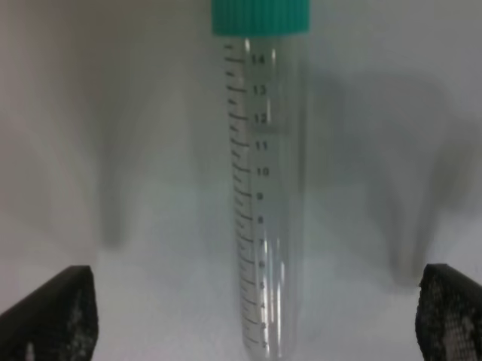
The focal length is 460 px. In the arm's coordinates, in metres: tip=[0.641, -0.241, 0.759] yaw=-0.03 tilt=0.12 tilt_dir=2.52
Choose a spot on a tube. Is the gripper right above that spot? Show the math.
Tube: pixel (263, 195)
Spot straight below the gripper: (256, 248)
Offset right in the picture ≈ 0.001 m
Offset up in the picture ≈ 0.018 m
Picture right, in the arm's axes = (cos(yaw), sin(yaw)) = (cos(-0.03), sin(-0.03)) = (1.000, -0.030)
Picture up, in the arm's axes = (-sin(yaw), cos(yaw)) = (0.030, 1.000)
Move = offset right · picture right + offset up · picture up = 0.001 · (1.000, -0.030) + 0.018 · (0.030, 1.000) = (0.002, 0.018) m
New position = tip + move = (0.641, -0.241) + (0.002, 0.018) = (0.643, -0.223) m
Distance to move = √(0.002² + 0.018²) = 0.018 m
Lined up (within 0.02 m)? 0.018 < 0.02, so yes
